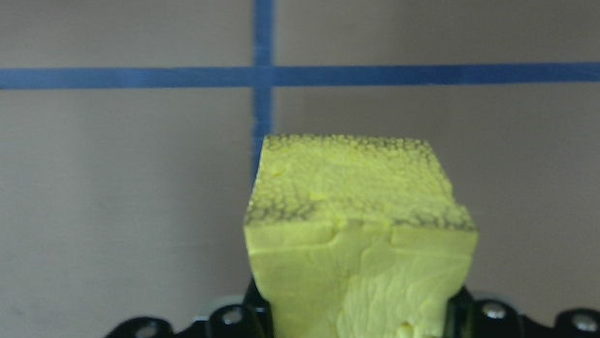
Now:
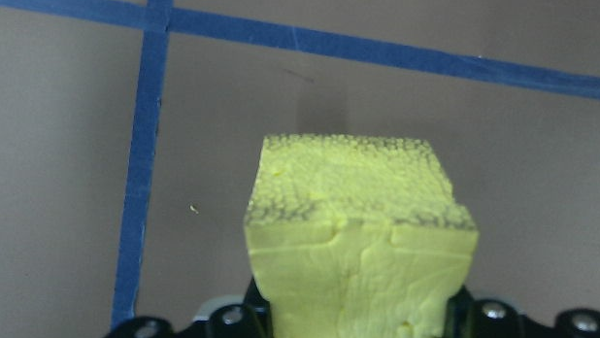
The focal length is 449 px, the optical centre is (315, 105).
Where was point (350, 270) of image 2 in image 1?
moved
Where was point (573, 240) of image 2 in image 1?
out of view
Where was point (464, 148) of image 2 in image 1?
out of view
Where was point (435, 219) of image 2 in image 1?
moved
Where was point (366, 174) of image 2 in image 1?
moved
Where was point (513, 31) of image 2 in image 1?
out of view
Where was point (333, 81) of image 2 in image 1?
out of view
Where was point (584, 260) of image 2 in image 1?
out of view
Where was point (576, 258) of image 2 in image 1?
out of view
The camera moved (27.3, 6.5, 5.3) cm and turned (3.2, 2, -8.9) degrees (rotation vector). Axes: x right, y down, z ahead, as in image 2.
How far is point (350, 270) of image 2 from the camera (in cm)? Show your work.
In image 1: it moved, so can't triangulate
Depth by eye: about 11.6 cm
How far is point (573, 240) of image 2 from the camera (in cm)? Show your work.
In image 1: out of view, so can't triangulate
Depth by eye: about 20.8 cm
